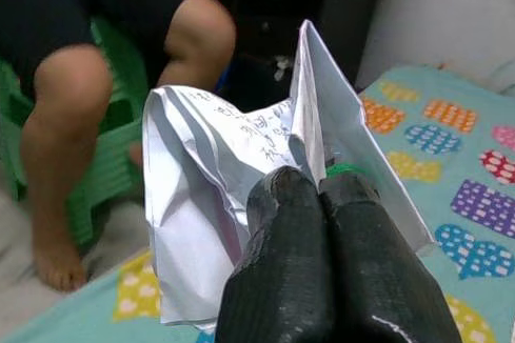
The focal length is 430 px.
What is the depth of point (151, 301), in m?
0.512
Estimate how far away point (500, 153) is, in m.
0.960
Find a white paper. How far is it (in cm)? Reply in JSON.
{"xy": [208, 152], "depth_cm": 12.3}
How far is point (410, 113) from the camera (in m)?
1.050
